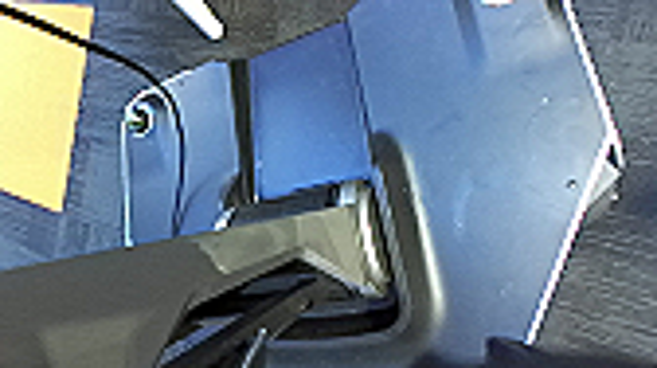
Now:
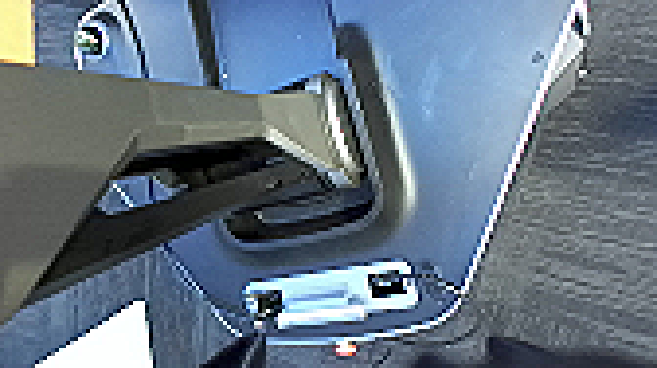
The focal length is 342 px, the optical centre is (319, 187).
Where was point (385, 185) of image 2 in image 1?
[412, 295]
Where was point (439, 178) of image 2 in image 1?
[470, 294]
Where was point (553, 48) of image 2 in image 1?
[588, 177]
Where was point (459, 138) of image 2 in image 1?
[491, 255]
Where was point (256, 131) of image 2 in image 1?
[294, 254]
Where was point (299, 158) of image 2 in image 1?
[331, 275]
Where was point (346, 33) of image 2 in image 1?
[381, 141]
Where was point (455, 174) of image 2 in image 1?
[487, 292]
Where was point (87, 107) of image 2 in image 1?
[152, 278]
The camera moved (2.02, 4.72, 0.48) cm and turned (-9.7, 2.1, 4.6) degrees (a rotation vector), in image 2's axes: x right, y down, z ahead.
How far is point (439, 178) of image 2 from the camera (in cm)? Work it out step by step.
Match in image 1: (470, 294)
Lens distortion: small
Corrected for the turn = (470, 294) rotated by (9.7, -2.1, -4.6) degrees = (456, 221)
Shift in y = 221 − 178 = 43 px
Pixels from centre = 221 − 187 = 34 px
Depth = (focal length × move down − pixels from centre × move ahead) ÷ shift = (342 × 4.72 − 34 × 0.48) ÷ 43 = (1614.24 − 16.32) ÷ 43 = 1597.92 ÷ 43 = 37.2 cm
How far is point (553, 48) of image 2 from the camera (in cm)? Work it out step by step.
Match in image 1: (588, 177)
Lens distortion: small
Corrected for the turn = (588, 177) rotated by (9.7, -2.1, -4.6) degrees = (571, 98)
Shift in y = 98 − 48 = 50 px
Pixels from centre = 98 − 187 = -89 px
Depth = (focal length × move down − pixels from centre × move ahead) ÷ shift = (342 × 4.72 − (-89) × 0.48) ÷ 50 = (1614.24 − (-42.72)) ÷ 50 = 1656.96 ÷ 50 = 33.1 cm
